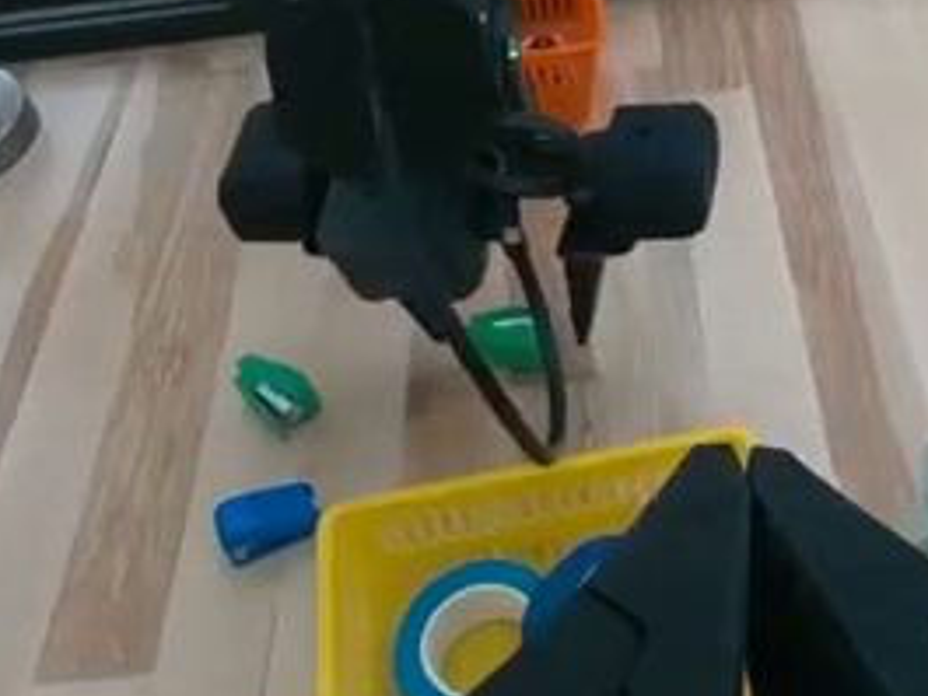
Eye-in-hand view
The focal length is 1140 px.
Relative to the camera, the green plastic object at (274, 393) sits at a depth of 0.482 metres.
